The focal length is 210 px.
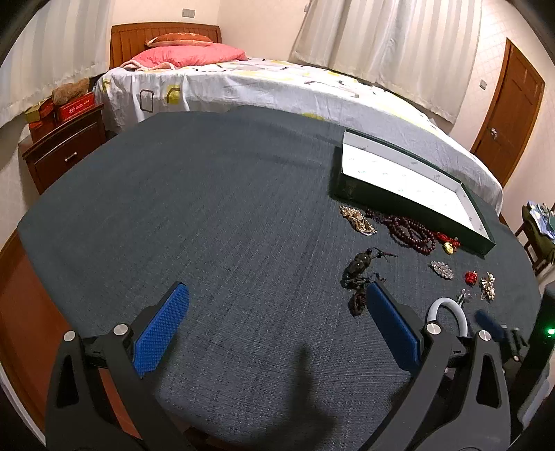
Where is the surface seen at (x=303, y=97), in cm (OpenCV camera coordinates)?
(8.1, -39.8, 58.5)

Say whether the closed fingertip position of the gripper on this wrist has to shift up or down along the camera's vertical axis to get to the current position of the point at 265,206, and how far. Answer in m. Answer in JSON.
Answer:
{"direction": "up", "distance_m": 0.055}

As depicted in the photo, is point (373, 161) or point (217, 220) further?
point (373, 161)

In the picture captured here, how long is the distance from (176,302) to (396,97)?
195.0cm

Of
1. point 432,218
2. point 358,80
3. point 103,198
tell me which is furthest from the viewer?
point 358,80

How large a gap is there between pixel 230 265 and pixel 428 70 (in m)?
2.17

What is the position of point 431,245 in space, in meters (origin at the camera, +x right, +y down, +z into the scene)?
(0.208, 0.028, 0.235)

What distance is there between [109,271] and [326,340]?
0.677 feet

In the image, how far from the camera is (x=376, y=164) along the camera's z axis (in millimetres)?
382

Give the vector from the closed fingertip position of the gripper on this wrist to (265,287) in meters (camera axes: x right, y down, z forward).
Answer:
(-0.010, 0.019, 0.047)

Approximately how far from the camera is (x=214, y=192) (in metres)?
0.25

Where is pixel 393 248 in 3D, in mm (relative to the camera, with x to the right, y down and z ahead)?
(140, 30, 232)

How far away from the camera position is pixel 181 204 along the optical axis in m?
0.23

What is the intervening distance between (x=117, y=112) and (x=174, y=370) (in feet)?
3.84

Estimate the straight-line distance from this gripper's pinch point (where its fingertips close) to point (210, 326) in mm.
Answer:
69

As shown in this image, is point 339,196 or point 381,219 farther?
point 339,196

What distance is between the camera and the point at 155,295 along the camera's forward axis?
0.501 feet

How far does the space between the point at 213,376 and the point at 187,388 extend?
0.02m

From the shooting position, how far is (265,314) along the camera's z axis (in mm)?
160

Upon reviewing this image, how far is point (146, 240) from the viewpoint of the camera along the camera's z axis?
0.19 metres

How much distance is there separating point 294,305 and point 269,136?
31.2 centimetres

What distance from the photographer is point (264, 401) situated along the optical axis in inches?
4.37

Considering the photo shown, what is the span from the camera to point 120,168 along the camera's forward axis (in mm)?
262

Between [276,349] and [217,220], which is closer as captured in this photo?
[276,349]

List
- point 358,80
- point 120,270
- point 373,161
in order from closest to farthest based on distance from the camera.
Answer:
point 120,270 < point 373,161 < point 358,80

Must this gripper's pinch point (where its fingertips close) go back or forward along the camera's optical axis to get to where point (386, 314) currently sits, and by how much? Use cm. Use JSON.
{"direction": "back", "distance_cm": 4.6}

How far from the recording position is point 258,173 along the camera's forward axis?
11.39 inches
